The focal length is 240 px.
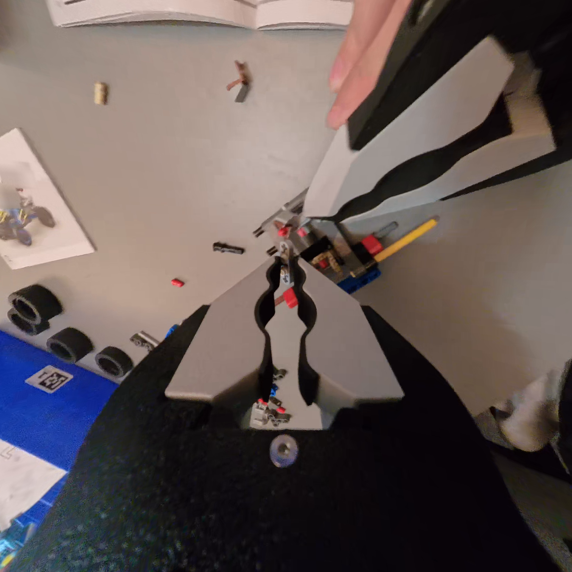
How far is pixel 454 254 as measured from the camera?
0.510ft

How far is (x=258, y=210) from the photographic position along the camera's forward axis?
6.86 inches

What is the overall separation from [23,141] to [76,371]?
294 mm

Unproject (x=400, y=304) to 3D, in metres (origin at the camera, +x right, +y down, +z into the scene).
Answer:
(0.087, 0.014, 0.182)

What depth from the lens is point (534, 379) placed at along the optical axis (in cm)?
18.3

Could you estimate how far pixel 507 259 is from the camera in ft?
0.49

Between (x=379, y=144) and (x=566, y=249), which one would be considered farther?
(x=566, y=249)

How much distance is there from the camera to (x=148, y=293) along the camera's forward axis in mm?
243

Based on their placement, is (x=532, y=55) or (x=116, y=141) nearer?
(x=532, y=55)

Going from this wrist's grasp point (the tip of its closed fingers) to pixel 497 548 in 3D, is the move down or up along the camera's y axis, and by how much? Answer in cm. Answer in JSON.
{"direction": "down", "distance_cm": 5.7}

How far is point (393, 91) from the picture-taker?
0.208ft

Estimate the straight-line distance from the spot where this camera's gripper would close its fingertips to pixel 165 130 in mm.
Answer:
123

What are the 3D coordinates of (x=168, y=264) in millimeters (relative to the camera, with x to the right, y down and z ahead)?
(-107, -19, 219)

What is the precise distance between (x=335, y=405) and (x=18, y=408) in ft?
1.34

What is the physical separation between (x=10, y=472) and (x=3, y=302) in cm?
27.1

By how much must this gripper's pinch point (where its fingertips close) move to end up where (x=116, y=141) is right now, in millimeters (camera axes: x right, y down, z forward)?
(-124, -91, 23)

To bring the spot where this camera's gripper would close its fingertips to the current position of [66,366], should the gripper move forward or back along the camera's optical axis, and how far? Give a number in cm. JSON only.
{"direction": "forward", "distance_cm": 18.9}

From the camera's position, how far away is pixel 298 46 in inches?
4.98

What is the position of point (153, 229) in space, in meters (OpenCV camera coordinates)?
(-0.113, -0.048, 0.205)

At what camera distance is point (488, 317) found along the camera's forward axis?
0.557ft

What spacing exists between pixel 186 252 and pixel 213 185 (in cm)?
6.5

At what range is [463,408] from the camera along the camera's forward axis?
0.06 meters

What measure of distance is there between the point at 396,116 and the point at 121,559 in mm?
114

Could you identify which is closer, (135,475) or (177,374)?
(135,475)

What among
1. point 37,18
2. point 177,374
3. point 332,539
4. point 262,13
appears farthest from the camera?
point 37,18

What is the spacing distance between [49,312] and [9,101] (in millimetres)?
208

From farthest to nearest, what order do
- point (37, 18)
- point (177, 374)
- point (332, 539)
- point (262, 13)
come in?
point (37, 18)
point (262, 13)
point (177, 374)
point (332, 539)
